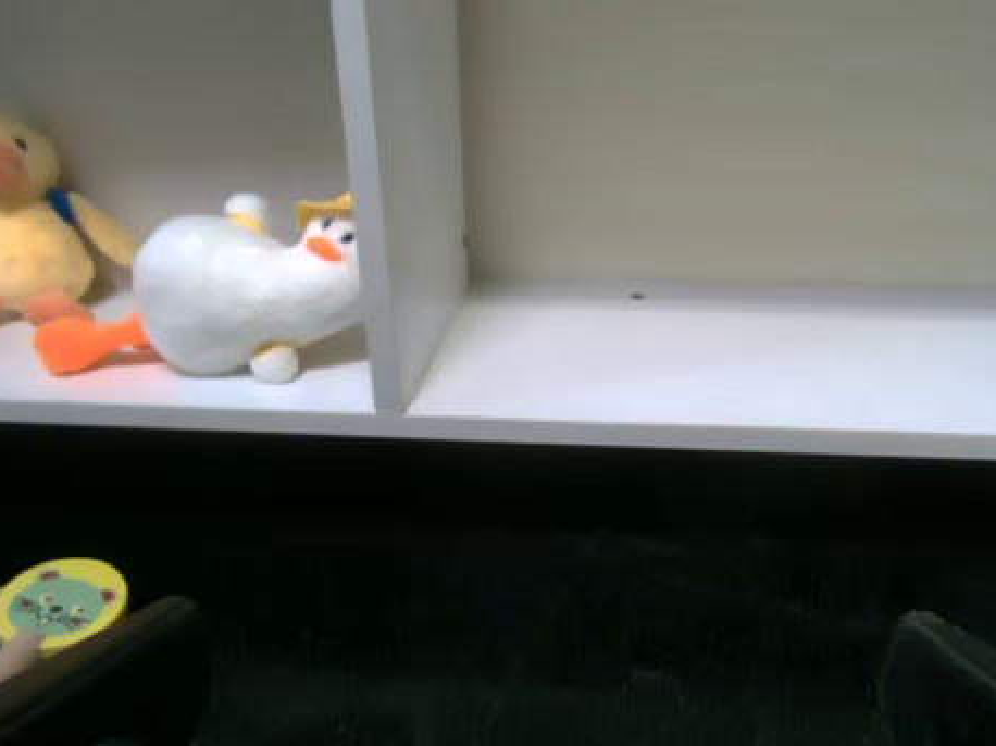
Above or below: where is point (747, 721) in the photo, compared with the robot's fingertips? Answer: In the photo, point (747, 721) is below the robot's fingertips.
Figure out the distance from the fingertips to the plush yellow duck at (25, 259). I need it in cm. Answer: I'd put it at 42.3 centimeters.
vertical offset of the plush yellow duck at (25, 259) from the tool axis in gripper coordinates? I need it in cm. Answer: You'd move 4.4 centimeters down.
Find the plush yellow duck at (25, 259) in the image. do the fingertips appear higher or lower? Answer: In the image, the fingertips appear lower than the plush yellow duck at (25, 259).
